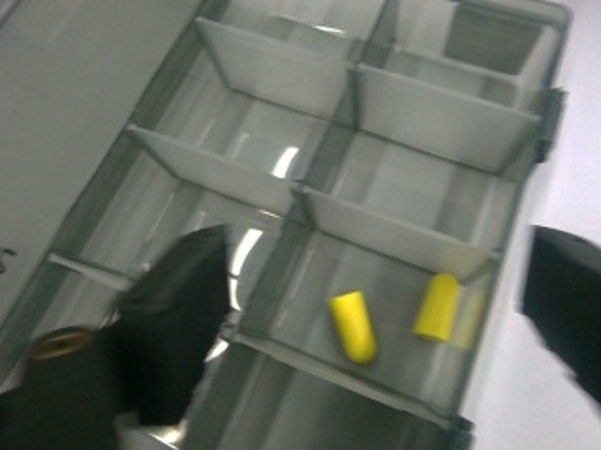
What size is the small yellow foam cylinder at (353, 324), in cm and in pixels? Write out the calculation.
Real size ≈ 2.5 cm
Opposite edges: (344, 294), (365, 362)
Size in the image = √((365 − 344)² + (362 − 294)²) = 71 px
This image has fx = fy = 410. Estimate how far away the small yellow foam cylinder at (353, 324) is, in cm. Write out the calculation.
Distance from the camera = focal length × real size ÷ size in the image = 410 × 2.5 ÷ 71 = 14.4 cm
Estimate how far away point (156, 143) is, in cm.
13.9
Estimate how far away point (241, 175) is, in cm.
13.7
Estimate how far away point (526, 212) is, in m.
0.17
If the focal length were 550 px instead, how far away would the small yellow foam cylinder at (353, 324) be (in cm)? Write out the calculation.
Distance from the camera = focal length × real size ÷ size in the image = 550 × 2.5 ÷ 71 = 19.4 cm
